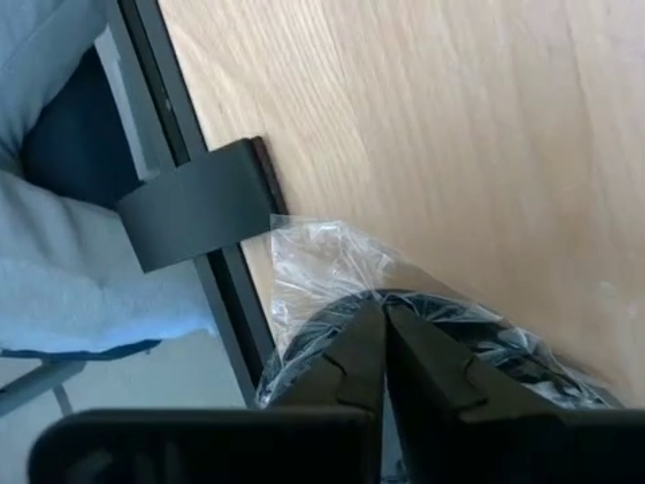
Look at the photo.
Prompt: Quick one: depth of point x=503, y=203?
Response: 10.5 centimeters

Prompt: Quick one: depth of point x=440, y=131?
Response: 10.6 centimeters

Prompt: Quick one: depth of point x=566, y=152?
Response: 9.6 centimeters

Prompt: Quick one: depth of point x=578, y=276?
Response: 10.4 centimeters

Prompt: Quick one: depth of point x=515, y=194?
Response: 10.4 centimeters

Prompt: Quick one: depth of point x=445, y=82?
Response: 10.3 centimeters

Prompt: What distance is point x=527, y=163 from the camera at?
Response: 10.0 centimeters

